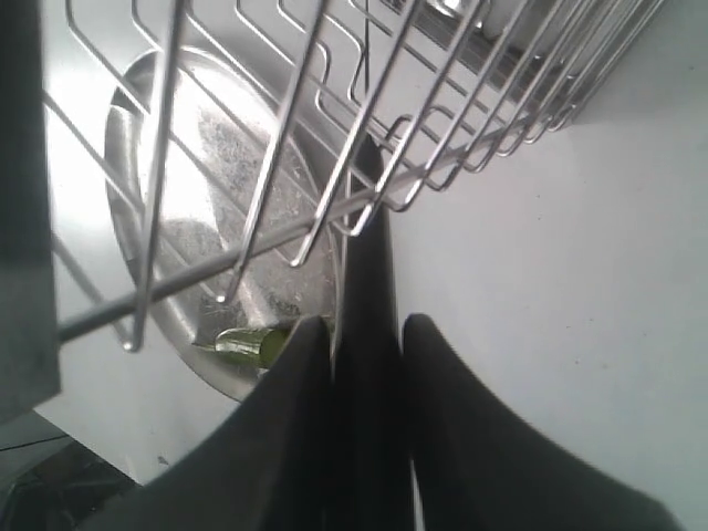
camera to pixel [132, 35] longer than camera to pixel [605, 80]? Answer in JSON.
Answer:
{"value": true}
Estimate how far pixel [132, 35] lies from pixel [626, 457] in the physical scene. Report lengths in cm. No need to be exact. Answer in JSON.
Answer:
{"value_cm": 40}
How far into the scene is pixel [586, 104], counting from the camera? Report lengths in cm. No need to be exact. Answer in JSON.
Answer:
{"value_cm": 21}
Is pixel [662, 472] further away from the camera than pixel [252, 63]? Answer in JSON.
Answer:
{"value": false}
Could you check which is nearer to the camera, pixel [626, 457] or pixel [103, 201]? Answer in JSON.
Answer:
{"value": "pixel [626, 457]"}
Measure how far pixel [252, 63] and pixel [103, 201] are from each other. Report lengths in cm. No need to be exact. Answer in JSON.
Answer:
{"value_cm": 25}
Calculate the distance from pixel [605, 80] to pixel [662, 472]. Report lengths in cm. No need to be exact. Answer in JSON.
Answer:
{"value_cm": 16}
